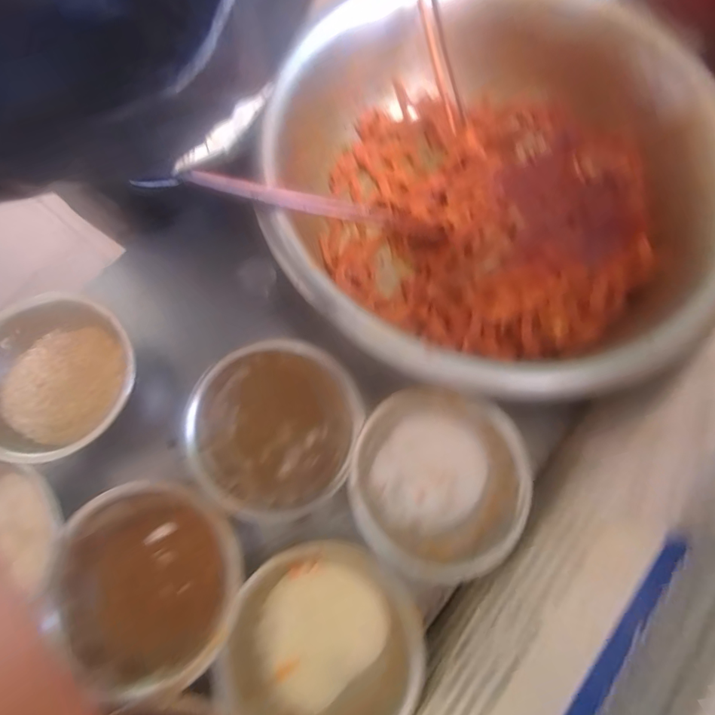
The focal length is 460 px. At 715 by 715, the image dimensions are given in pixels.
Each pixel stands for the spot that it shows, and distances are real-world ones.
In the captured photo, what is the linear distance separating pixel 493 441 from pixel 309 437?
0.214 meters

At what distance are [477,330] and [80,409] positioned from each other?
493 mm

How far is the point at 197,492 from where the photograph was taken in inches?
18.47

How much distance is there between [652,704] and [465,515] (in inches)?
11.19

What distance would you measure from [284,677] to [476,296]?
46.8 centimetres

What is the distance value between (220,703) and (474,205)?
1.989 feet

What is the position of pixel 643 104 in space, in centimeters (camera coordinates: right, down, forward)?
(36.9, -33.0, 60.5)

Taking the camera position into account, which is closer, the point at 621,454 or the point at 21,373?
the point at 621,454

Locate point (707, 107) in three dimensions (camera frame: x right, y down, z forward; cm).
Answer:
(41.7, -30.0, 56.1)

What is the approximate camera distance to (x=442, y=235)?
0.609m

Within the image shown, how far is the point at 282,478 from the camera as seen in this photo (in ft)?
1.819

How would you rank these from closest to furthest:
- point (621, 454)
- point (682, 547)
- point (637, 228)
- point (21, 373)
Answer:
point (682, 547) < point (621, 454) < point (21, 373) < point (637, 228)

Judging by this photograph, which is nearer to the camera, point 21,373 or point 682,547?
point 682,547

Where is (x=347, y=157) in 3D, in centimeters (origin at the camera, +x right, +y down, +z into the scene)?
(-1.6, -29.9, 67.8)

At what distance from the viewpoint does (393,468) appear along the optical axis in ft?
1.841

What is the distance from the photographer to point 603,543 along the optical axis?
379mm

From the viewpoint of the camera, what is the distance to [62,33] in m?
0.179

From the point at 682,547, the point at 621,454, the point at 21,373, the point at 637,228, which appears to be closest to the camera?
the point at 682,547

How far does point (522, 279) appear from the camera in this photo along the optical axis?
577 millimetres

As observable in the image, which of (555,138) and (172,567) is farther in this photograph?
(555,138)

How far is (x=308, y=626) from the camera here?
1.635ft

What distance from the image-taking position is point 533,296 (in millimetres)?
567

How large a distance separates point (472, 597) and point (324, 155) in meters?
0.596
